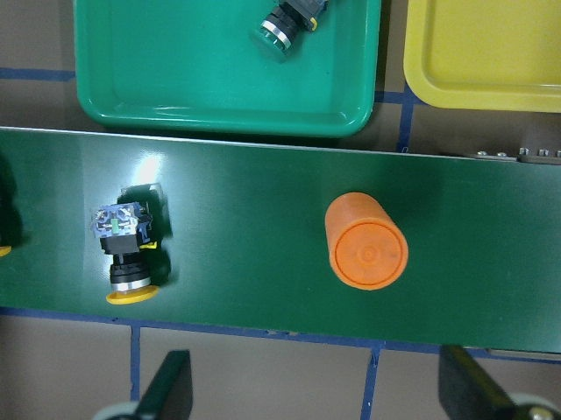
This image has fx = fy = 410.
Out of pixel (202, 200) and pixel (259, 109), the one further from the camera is pixel (259, 109).
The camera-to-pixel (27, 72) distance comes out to 37cm.
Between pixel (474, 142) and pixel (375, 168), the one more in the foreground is pixel (375, 168).
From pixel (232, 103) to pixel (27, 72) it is 19cm.
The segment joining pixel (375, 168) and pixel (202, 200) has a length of 13cm.
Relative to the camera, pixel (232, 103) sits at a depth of 37cm.
